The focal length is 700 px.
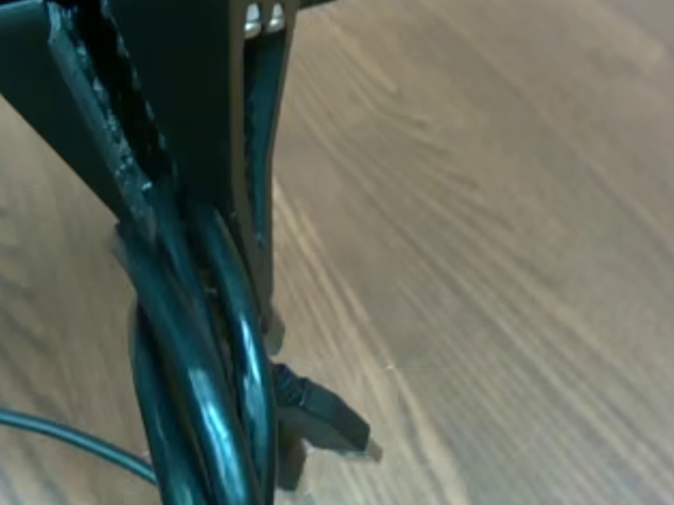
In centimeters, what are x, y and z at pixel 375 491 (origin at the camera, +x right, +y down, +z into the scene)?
(1.7, 11.1, 32.0)

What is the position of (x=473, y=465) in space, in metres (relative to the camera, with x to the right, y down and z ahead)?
(0.065, 0.103, 0.339)

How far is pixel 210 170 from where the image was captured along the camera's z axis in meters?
0.125

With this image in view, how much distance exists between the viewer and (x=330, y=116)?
1.591ft

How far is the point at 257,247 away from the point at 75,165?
0.131 feet

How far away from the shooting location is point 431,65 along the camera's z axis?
544 mm

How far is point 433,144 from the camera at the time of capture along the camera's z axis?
0.486m

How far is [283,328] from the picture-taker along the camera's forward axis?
0.364 meters

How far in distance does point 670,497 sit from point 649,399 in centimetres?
5.4

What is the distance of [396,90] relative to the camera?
51.5 cm

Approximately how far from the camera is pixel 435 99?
51.8cm

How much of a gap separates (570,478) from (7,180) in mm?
347

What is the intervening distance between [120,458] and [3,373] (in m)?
0.075

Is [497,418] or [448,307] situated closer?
[497,418]

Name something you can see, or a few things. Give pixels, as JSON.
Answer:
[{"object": "cables", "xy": [197, 371]}]

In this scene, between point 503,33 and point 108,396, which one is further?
point 503,33

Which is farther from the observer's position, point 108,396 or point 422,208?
point 422,208

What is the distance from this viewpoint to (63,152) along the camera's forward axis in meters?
0.125
